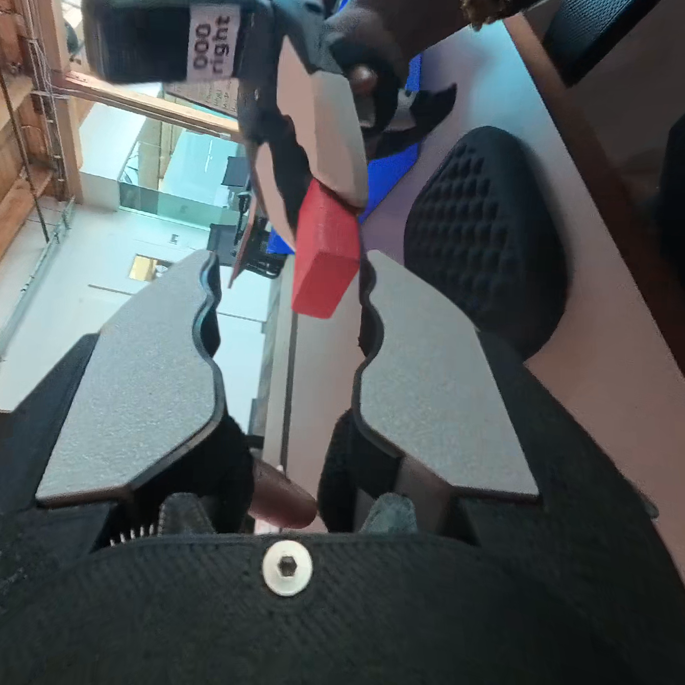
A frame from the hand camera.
Pick the nearer of the block at <323, 257> and the surface at <557, 430>.
1. the surface at <557, 430> 2. the block at <323, 257>
1. the surface at <557, 430>

Pick the nearer of the surface at <616, 77> and the surface at <469, 55>.
1. the surface at <469, 55> 2. the surface at <616, 77>
1. the surface at <469, 55>

Pick the nearer of the surface at <657, 450> and the surface at <570, 401>.
1. the surface at <657, 450> 2. the surface at <570, 401>
1. the surface at <657, 450>

Pick the nearer of the surface at <407, 315> and the surface at <46, 33>.
1. the surface at <407, 315> 2. the surface at <46, 33>
1. the surface at <407, 315>

What's the as-the-crow-flies distance from the block at <323, 257> to the surface at <469, 55>?
1. 70.8 centimetres 2. 34.5 centimetres
2. 34.5 centimetres

